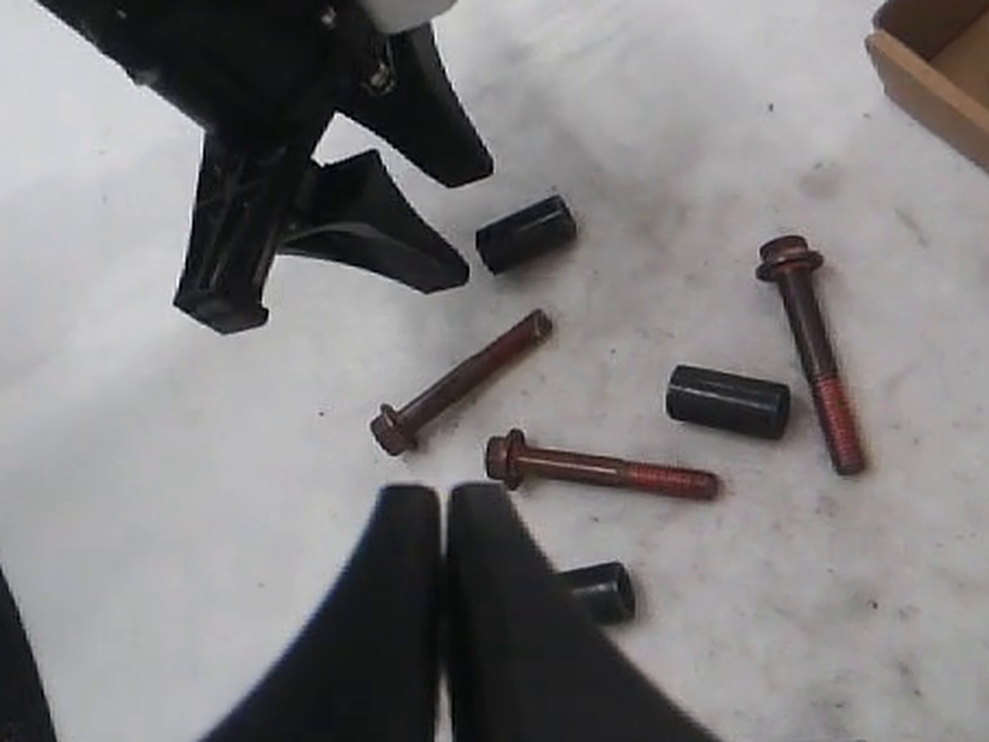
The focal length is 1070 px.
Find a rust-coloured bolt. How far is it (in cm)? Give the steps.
Location: (787, 258)
Edges: (783, 236), (832, 462)
Size in the image = √((832 − 783)² + (462 − 236)²) = 231 px
Real size ≈ 7.0 cm
Distance = focal length × real size / size in the image = 1070 × 7.0 / 231 = 32.4 cm
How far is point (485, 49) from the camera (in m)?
0.432
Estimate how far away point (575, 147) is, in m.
0.397
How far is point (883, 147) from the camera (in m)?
0.346
